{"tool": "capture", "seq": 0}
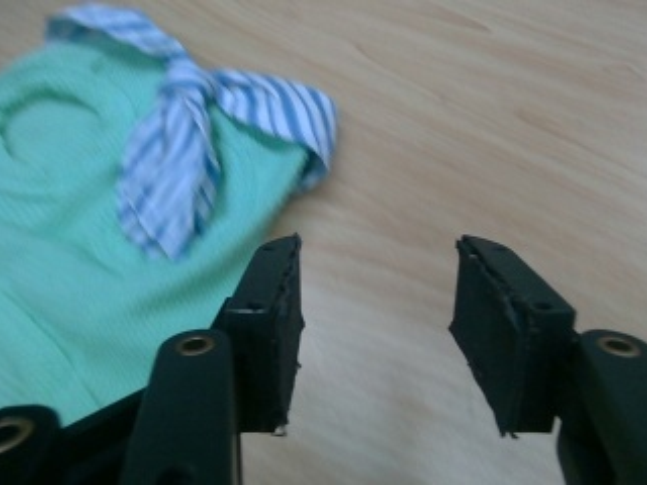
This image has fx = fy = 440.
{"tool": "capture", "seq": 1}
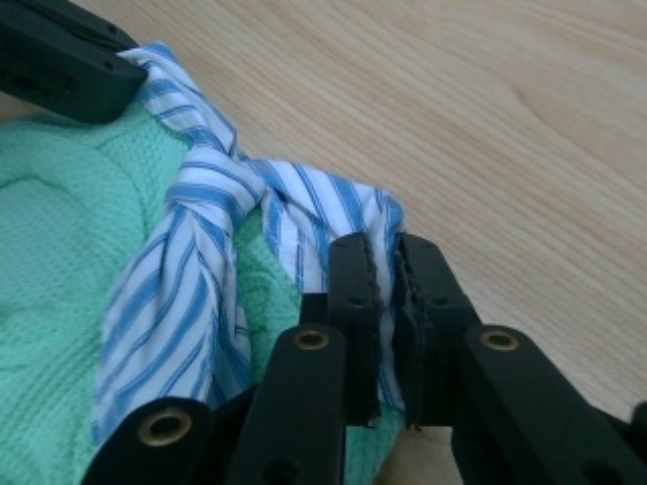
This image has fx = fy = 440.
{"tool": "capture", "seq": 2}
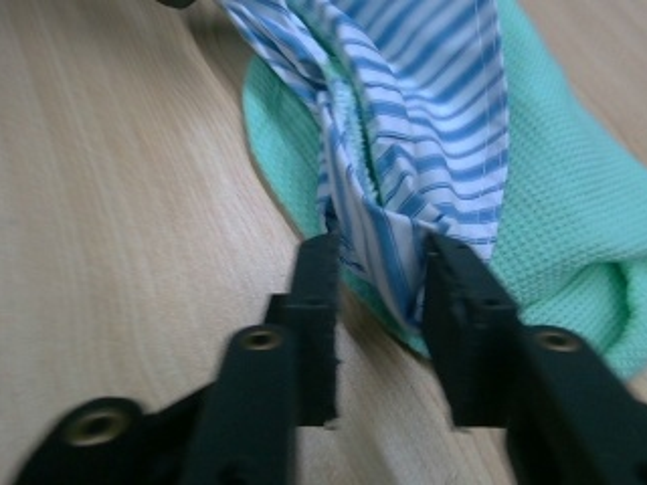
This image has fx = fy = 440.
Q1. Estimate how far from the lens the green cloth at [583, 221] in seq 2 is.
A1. approx. 139 mm

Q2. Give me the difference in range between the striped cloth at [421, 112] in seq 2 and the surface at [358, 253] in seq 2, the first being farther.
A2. approx. 36 mm

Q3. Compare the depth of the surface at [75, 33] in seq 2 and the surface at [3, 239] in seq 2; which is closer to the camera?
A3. the surface at [3, 239] in seq 2

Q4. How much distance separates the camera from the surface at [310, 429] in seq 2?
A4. approx. 110 mm

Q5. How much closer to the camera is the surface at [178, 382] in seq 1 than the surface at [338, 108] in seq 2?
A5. 45 mm

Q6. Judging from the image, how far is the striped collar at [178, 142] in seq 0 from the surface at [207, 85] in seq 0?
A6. approx. 30 mm

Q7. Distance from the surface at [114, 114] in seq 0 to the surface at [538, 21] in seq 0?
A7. approx. 230 mm

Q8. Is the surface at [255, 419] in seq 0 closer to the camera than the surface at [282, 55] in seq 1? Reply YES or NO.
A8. YES

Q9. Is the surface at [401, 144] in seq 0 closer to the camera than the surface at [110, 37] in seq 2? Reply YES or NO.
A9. NO

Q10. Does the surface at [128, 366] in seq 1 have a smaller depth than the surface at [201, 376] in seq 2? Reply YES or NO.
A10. YES

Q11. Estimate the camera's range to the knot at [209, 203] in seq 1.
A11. approx. 97 mm

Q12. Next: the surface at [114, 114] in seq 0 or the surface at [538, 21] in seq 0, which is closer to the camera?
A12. the surface at [114, 114] in seq 0

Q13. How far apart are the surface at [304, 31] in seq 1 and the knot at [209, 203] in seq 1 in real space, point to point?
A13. approx. 96 mm

